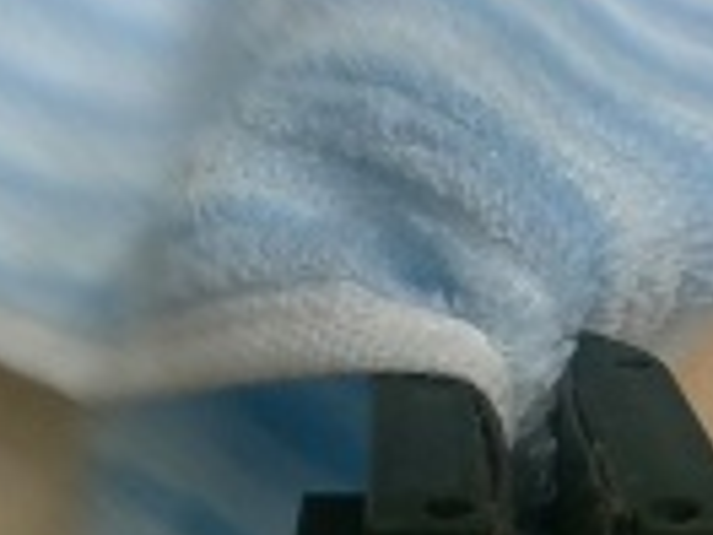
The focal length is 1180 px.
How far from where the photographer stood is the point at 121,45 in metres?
0.20

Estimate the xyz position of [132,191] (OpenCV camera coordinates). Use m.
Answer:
(-0.036, -0.012, 0.193)

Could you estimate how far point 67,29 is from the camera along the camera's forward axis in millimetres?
205

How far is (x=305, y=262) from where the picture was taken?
0.13m

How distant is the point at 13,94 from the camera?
20.1 centimetres

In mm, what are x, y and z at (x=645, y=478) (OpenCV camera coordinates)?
(21, 15, 82)

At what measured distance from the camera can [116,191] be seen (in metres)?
0.19

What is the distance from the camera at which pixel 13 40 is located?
0.671 feet

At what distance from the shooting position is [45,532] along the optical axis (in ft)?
0.56

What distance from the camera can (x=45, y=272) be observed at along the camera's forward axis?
0.19 metres

